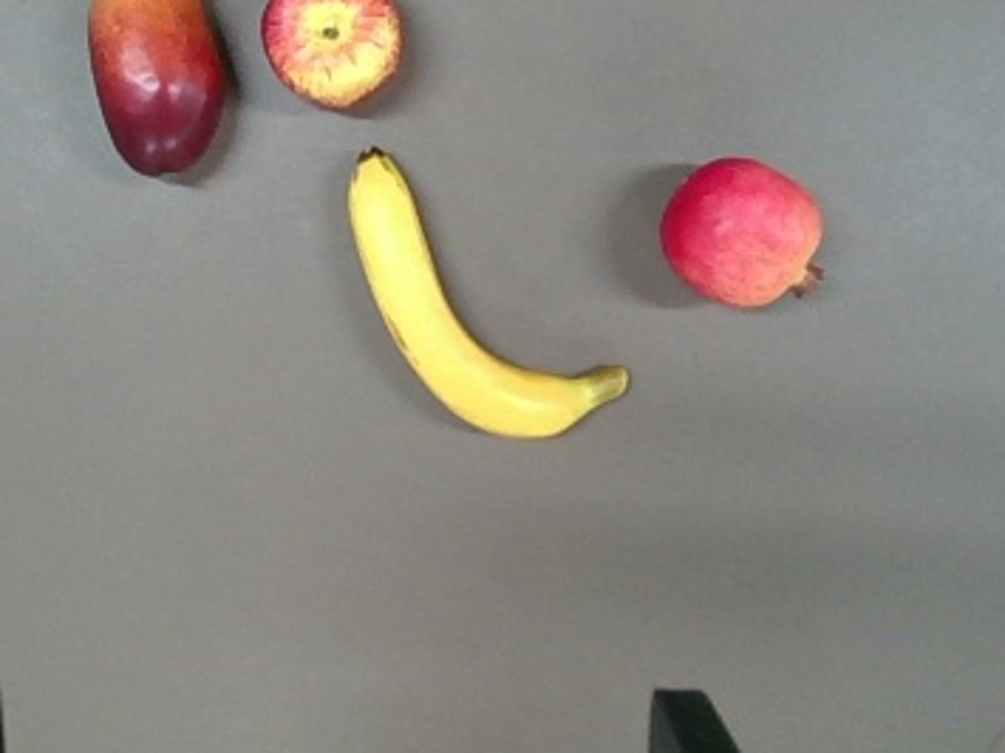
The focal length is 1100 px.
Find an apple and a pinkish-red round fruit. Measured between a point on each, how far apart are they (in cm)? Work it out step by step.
Apple: at (332, 29), depth ~ 55.0 cm
Pinkish-red round fruit: at (740, 227), depth ~ 54.3 cm
Difference in the image plane ~ 22.6 cm
Depth difference = 55.0 - 54.3 = 0.7 cm
Total distance = sqrt(difference in the image plane**2 + depth difference**2) = sqrt(22.6**2 + 0.7**2) = 22.6 cm
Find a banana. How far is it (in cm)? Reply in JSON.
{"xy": [502, 397], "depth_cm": 59.1}
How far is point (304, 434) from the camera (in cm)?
63.3
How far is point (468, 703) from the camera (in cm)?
64.5
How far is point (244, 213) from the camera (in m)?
0.622
